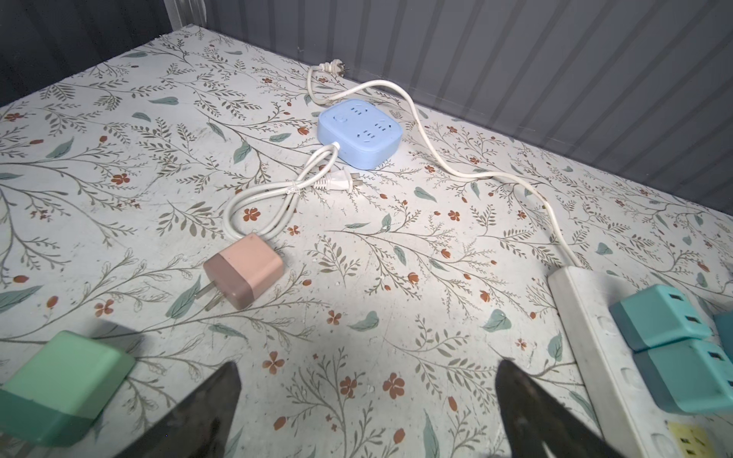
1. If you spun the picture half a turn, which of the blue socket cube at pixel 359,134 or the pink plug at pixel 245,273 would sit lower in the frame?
the blue socket cube
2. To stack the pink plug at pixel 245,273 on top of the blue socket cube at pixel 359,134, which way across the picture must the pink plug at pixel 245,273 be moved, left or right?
right
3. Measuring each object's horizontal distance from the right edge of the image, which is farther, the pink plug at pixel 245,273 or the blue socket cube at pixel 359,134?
the pink plug
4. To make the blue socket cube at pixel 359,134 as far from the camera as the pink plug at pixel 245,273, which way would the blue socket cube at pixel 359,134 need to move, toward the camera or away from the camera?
toward the camera
